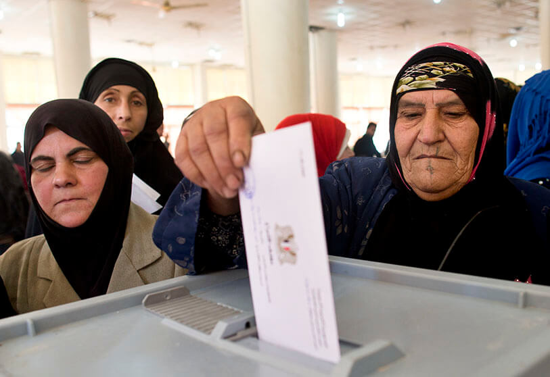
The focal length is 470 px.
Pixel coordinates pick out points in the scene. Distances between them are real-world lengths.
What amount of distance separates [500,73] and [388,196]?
2265 cm

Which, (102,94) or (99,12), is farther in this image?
(99,12)

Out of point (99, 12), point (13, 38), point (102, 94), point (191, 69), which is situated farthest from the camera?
point (191, 69)

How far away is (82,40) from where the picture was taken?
25.5 ft

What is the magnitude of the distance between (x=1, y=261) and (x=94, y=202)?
0.28 meters

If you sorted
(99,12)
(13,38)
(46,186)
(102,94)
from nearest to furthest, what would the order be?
(46,186)
(102,94)
(99,12)
(13,38)

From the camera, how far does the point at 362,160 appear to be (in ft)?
5.09

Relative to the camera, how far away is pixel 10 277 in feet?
4.09

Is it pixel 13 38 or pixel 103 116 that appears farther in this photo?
pixel 13 38

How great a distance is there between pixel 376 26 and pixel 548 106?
34.7ft

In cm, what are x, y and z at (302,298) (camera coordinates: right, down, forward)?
(3, 12, 50)

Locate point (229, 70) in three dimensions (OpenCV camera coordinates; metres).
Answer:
(-1.62, -4.23, 16.83)

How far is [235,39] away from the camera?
12484mm

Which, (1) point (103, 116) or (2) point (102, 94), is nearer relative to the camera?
(1) point (103, 116)

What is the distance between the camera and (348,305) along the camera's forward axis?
0.67 meters

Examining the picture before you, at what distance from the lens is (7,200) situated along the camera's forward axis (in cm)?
239

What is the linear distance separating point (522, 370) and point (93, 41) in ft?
42.1

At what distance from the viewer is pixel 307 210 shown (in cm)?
47

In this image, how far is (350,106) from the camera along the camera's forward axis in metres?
20.0

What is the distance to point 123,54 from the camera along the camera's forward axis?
1341 centimetres

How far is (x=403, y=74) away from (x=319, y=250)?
1025 mm

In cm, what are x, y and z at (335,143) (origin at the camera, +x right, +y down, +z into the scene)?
(40, -29, 305)

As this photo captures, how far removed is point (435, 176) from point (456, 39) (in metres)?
14.1
